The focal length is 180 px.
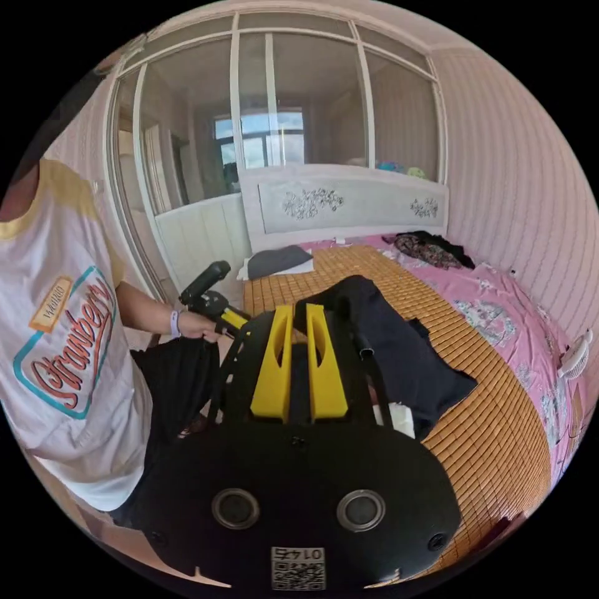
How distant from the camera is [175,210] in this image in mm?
1006

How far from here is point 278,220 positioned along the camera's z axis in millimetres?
1108

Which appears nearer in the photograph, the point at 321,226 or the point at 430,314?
the point at 430,314

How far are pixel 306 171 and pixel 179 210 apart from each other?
0.949m

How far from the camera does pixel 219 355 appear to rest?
1.609 feet

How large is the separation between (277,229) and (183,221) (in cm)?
72.5

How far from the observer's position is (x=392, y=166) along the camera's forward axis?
3.725 ft

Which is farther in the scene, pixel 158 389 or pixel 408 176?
pixel 408 176

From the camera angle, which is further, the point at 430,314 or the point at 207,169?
the point at 207,169

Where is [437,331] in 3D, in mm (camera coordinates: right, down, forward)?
(516, 97, 525)

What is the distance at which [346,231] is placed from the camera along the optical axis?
1230 mm

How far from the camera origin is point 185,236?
113.2 cm

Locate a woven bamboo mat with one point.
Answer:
(492, 437)

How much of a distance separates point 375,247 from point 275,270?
2.388 feet

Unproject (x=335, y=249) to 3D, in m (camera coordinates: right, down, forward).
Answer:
(0.249, -0.368, 1.120)

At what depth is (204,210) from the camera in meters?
1.064

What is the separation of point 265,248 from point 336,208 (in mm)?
581

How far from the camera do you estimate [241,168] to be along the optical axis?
88.9cm
